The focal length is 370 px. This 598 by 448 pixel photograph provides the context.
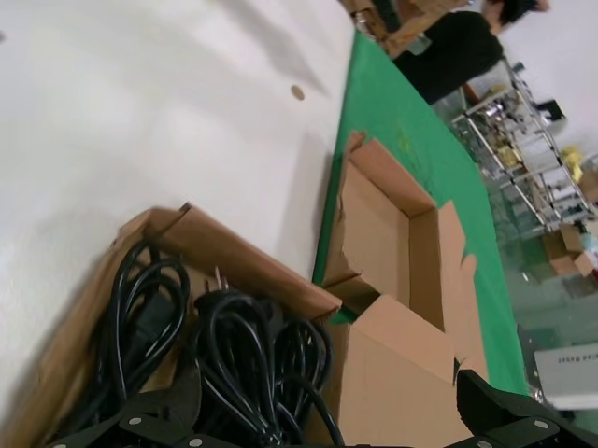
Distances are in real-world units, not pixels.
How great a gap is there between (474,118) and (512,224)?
4.737 feet

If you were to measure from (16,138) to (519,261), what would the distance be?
4.295m

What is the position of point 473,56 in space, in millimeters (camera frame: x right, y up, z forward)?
(1022, 1009, 2153)

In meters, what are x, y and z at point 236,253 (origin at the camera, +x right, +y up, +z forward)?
(-0.052, -0.022, 0.295)

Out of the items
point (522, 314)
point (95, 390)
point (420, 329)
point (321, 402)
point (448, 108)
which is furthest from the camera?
point (448, 108)

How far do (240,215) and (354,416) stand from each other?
218mm

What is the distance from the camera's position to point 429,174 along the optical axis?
792mm

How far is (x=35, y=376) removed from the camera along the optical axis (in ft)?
0.709

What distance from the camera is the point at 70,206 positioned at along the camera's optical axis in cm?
26.5

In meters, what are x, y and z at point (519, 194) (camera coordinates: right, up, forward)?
(2.862, 0.416, 4.769)

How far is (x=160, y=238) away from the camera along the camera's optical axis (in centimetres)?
28.0

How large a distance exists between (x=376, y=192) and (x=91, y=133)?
40.9cm

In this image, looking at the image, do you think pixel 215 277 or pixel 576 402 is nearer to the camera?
pixel 215 277

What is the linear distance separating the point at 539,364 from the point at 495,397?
2592 mm

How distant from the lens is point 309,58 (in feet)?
2.050

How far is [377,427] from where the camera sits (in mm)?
328

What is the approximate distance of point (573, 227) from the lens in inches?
188.19

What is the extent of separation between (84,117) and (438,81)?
237.6 cm

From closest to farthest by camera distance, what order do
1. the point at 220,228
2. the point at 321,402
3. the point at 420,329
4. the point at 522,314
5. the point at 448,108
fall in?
the point at 321,402 → the point at 220,228 → the point at 420,329 → the point at 522,314 → the point at 448,108

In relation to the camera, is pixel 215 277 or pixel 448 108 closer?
pixel 215 277

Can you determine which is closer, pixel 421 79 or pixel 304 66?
pixel 304 66

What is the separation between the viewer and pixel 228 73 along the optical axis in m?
0.454

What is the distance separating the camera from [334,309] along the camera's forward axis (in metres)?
0.353
